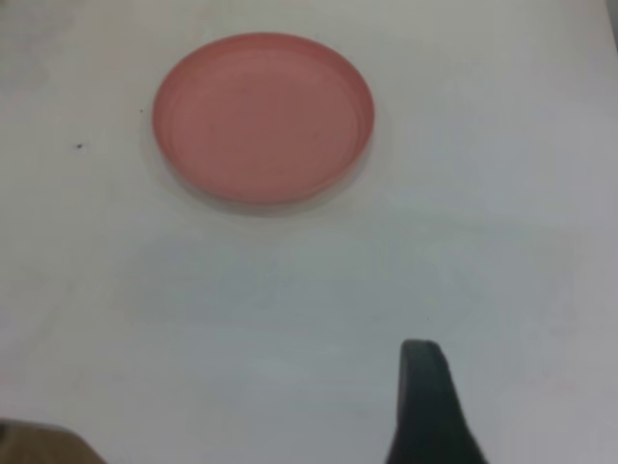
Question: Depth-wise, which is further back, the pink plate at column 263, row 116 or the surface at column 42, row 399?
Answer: The pink plate at column 263, row 116.

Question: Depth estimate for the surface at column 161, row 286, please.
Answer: ~47.4 cm.

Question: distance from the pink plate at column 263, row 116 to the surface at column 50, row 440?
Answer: ~32.7 cm.

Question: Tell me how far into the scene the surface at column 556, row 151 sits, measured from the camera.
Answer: ~55.8 cm.

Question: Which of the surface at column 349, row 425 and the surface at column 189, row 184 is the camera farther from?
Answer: The surface at column 189, row 184.

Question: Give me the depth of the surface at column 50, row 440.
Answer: ~40.8 cm.

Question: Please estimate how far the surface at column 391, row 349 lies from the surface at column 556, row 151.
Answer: ~26.2 cm.

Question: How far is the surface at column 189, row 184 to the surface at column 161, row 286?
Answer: ~10.3 cm.

